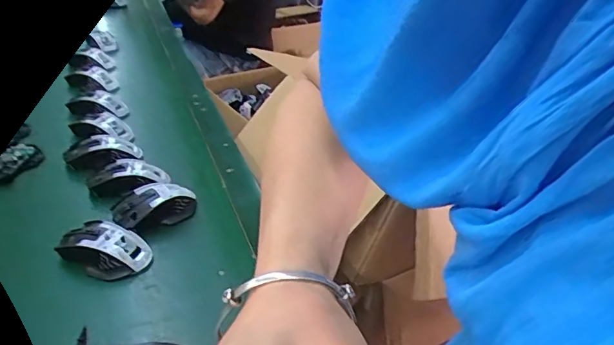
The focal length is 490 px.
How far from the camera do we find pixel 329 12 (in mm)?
259

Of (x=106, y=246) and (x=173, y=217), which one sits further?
(x=173, y=217)

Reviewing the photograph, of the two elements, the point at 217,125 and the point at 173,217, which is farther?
the point at 217,125

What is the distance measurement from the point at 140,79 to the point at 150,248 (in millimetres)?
553

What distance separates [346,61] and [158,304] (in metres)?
0.419

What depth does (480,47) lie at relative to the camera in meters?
0.180

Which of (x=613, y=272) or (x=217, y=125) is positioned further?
(x=217, y=125)

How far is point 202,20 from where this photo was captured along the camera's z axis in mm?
1541

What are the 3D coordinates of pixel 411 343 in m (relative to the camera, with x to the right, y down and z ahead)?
(0.180, 0.294, 0.847)

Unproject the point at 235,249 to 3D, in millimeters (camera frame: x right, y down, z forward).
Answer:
(-98, 105, 668)

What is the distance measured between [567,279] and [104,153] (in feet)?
2.464

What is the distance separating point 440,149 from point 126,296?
0.477 m

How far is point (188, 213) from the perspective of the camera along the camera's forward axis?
2.275 ft

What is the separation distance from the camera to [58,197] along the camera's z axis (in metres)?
0.729

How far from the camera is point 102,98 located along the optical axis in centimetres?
93.0

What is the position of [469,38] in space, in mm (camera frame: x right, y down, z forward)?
(60, -49, 181)

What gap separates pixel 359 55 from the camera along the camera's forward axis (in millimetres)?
244

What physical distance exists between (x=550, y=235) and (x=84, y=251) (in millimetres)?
558

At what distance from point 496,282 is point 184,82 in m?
1.045

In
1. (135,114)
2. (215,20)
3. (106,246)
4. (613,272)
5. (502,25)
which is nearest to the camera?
(613,272)

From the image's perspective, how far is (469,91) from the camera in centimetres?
18.6

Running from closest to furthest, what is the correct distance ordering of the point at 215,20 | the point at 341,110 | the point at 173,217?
the point at 341,110 → the point at 173,217 → the point at 215,20

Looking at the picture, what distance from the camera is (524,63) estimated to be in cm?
17.1
